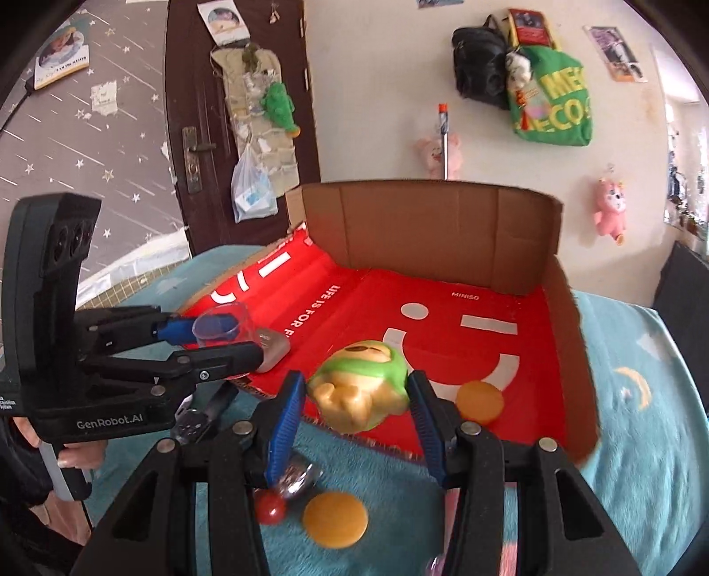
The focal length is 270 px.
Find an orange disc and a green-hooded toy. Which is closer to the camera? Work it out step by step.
Orange disc: at (478, 401), depth ≈ 17.3 cm
Green-hooded toy: at (358, 387), depth ≈ 10.2 cm
Comparison: 10.2 < 17.3
Answer: green-hooded toy
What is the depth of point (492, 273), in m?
0.314
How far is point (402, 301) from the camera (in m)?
0.324
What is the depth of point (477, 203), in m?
0.280
